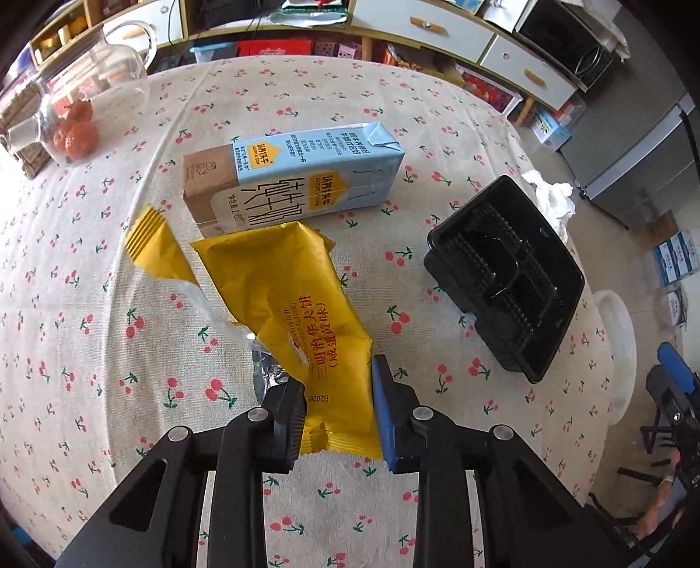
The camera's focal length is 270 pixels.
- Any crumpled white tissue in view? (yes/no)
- yes
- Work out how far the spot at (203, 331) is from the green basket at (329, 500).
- The camera can't see the green basket from here.
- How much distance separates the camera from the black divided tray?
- 0.161 metres
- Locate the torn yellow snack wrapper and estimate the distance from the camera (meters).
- (297, 306), 0.116 metres
